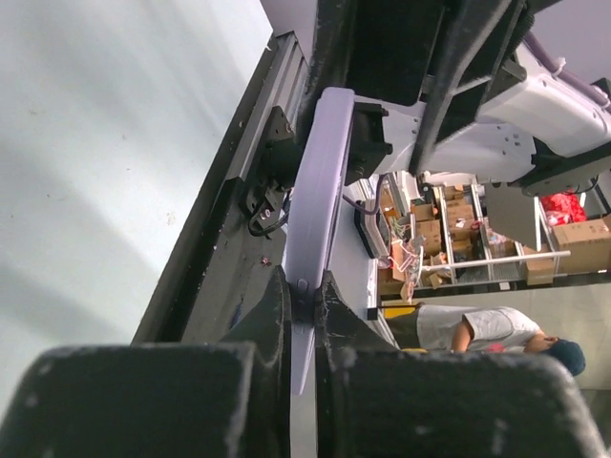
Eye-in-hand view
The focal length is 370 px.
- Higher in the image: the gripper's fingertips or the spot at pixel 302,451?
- The gripper's fingertips are higher in the image.
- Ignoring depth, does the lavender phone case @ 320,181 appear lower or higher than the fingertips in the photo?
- In the photo, the lavender phone case @ 320,181 appears higher than the fingertips.
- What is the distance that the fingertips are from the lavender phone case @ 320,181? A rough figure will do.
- Estimated at 5 cm.
